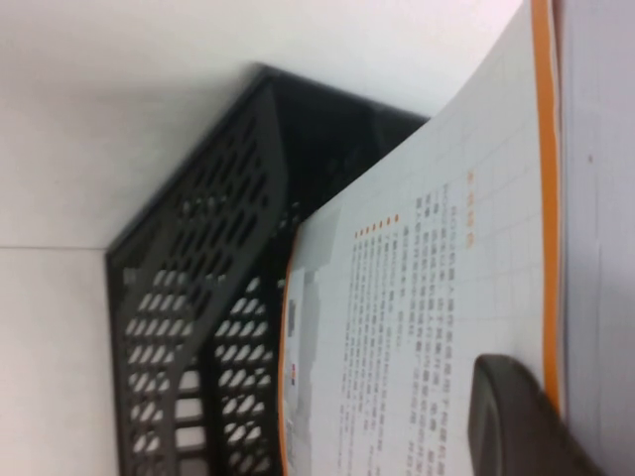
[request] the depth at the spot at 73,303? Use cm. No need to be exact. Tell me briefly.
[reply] Its depth is about 53 centimeters.
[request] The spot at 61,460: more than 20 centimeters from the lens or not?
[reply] yes
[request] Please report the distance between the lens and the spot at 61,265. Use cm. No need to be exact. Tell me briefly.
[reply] Estimated at 54 centimeters.
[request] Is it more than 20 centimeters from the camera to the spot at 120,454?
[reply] yes
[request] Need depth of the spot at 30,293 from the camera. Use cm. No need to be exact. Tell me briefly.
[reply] Close to 51 centimeters.
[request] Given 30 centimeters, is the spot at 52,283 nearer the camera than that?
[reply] no
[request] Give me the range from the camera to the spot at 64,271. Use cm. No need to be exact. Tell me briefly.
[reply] 54 centimeters, roughly.
